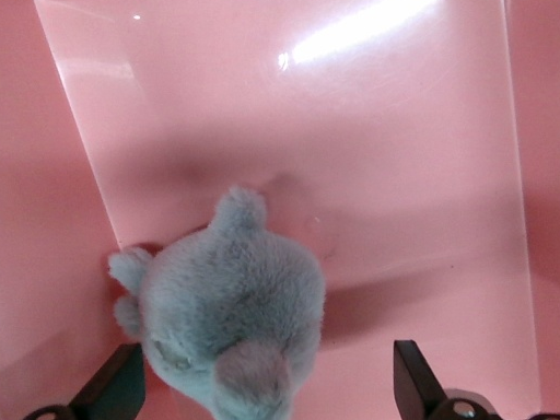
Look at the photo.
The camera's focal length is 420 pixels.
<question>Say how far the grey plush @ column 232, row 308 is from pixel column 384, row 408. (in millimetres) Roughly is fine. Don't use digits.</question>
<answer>One hundred forty millimetres</answer>
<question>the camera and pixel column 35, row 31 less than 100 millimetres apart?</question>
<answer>No</answer>
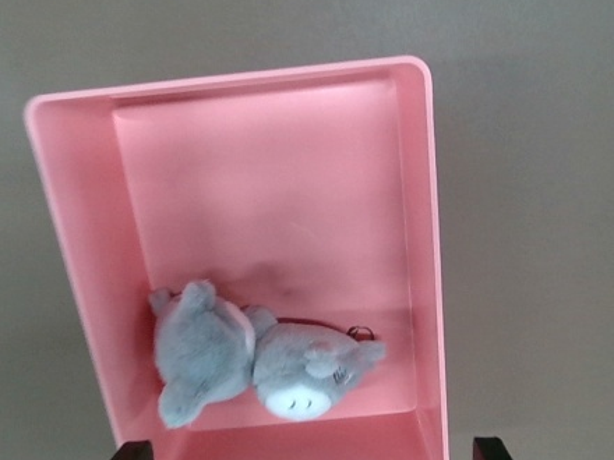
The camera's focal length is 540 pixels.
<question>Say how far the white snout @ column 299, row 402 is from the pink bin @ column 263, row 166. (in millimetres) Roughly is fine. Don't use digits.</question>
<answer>One hundred eighty-four millimetres</answer>
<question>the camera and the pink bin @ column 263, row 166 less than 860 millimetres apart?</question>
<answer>Yes</answer>
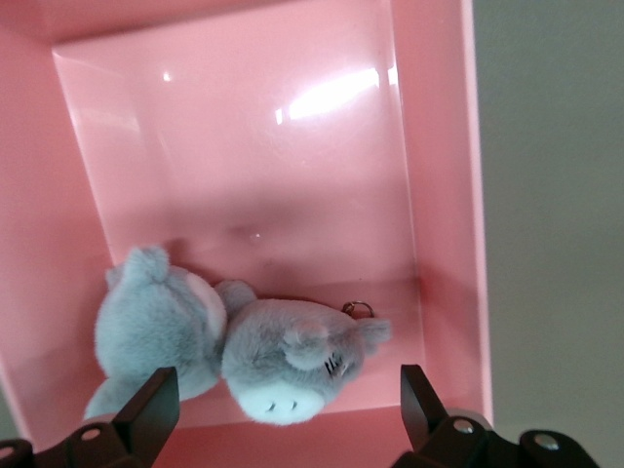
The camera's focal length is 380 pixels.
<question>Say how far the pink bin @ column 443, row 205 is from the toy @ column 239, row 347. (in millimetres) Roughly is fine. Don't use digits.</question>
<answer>One hundred thirty-eight millimetres</answer>
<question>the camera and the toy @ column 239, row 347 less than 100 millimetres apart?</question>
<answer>No</answer>
